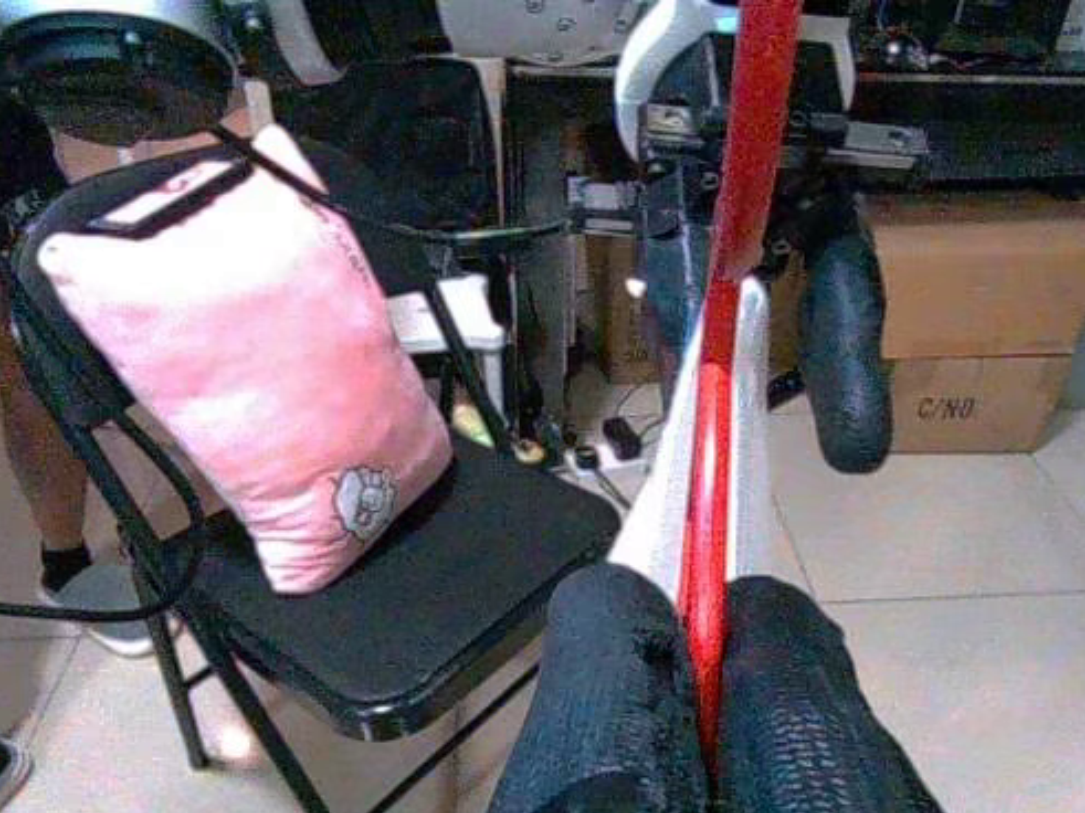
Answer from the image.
If the pink pillow at pixel (x=241, y=321) must end up exactly halfway across the photo, which way does it travel, left or right?
1. left 2. right
2. right
Laying a cloth over one half of the frame, right or left, which half leaves the pink pillow at pixel (x=241, y=321) uncovered?
1. right 2. left
1. right
